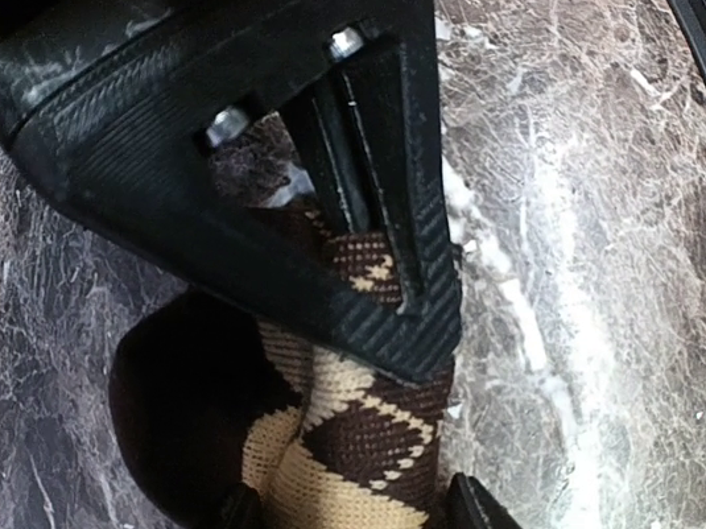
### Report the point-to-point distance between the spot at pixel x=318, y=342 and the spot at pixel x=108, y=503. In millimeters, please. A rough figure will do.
107

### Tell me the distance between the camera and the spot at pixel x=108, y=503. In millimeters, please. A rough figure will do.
117

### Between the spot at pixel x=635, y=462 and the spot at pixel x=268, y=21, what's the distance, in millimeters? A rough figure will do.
128

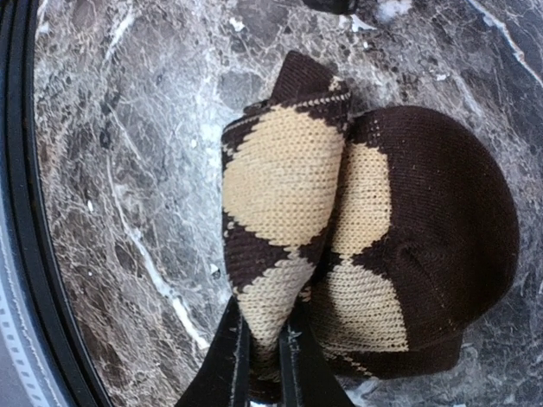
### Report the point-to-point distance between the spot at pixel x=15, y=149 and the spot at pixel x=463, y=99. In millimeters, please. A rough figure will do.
247

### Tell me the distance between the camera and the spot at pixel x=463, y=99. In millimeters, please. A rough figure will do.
82

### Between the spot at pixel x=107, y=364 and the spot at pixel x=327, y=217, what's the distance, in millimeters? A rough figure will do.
142

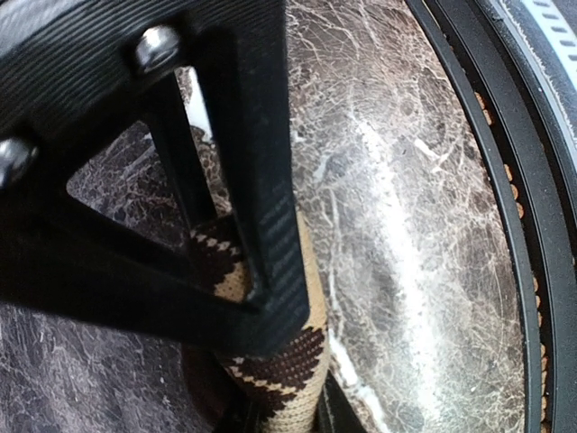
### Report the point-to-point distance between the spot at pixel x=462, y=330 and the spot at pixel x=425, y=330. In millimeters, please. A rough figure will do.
16

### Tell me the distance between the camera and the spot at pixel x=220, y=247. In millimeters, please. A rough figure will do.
76

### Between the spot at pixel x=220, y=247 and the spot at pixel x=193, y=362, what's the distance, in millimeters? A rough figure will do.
39

